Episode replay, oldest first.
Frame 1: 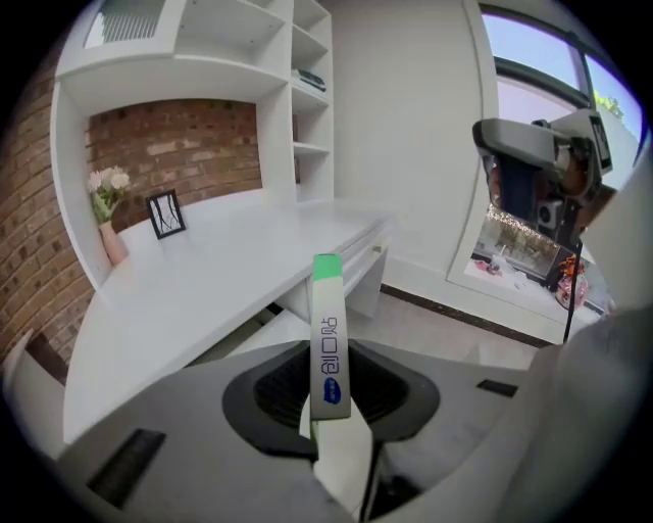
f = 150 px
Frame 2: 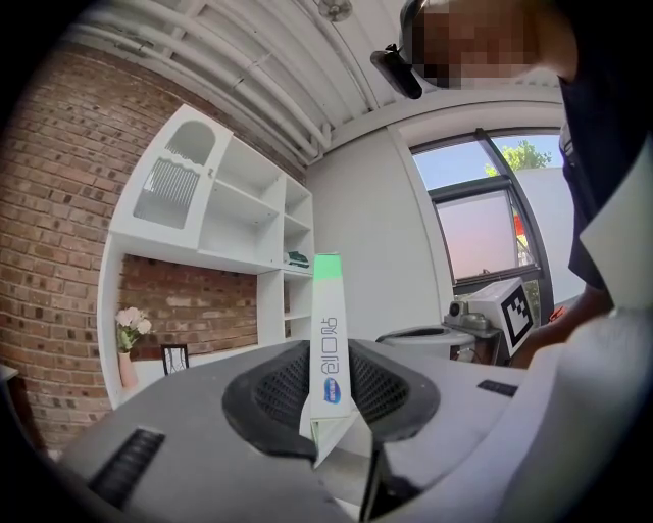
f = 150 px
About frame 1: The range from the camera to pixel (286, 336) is 24 centimeters.
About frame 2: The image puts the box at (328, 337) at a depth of 10 centimeters.
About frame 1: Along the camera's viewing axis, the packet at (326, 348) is 9 centimeters out.
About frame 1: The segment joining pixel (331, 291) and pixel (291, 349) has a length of 5 centimeters.
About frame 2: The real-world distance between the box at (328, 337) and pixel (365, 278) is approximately 105 centimeters.
